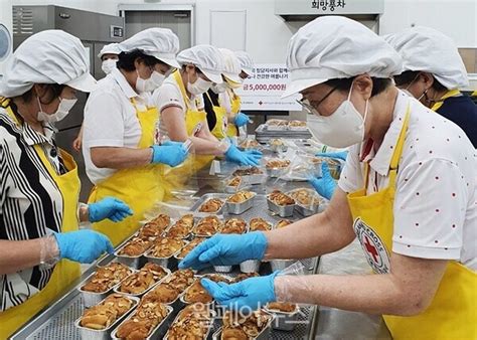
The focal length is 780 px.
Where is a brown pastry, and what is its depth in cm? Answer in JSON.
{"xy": [106, 312], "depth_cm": 171.3}
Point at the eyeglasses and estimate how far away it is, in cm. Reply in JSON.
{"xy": [314, 104], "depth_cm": 162.0}
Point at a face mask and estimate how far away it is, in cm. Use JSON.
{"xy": [340, 126], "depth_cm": 160.1}
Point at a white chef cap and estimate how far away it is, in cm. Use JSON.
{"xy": [337, 53], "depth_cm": 153.7}
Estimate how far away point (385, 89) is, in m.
1.605
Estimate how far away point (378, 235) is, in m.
1.626
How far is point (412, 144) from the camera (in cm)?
153.1
